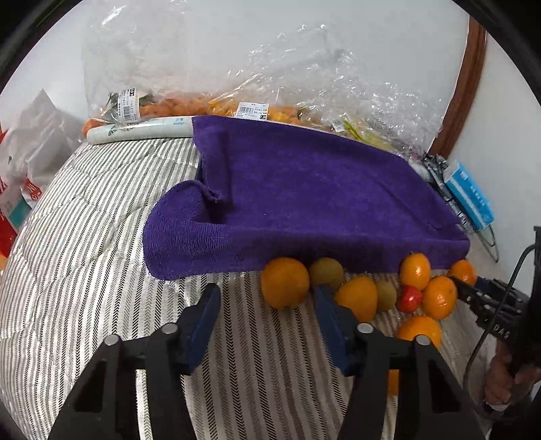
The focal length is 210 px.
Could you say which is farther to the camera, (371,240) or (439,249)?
(439,249)

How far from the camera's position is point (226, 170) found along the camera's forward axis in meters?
0.20

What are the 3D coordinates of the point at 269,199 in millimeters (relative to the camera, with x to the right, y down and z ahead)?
(3, -35, 200)

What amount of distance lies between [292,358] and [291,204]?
0.14m

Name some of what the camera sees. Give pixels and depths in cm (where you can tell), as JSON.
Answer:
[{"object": "bed", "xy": [85, 271]}, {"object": "purple towel", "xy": [304, 196], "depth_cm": 21.4}, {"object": "white tube", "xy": [139, 130], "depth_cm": 24.0}]

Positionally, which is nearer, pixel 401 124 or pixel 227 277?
pixel 227 277

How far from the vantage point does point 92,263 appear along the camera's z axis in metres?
0.12

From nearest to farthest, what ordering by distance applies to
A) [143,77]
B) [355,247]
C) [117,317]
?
[117,317] < [355,247] < [143,77]

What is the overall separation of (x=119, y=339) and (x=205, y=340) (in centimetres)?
3.9

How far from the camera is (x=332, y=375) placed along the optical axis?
0.11 m

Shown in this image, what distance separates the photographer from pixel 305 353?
0.385 ft

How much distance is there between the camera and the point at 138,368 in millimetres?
59

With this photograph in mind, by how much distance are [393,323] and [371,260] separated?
5.9cm

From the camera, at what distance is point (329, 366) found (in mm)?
113

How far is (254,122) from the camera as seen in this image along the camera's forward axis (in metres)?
0.25

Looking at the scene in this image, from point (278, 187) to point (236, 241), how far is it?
0.11 metres

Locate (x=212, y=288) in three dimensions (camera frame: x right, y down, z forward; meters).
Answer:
(-0.029, 0.029, 0.106)

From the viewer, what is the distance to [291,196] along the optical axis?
0.21 metres
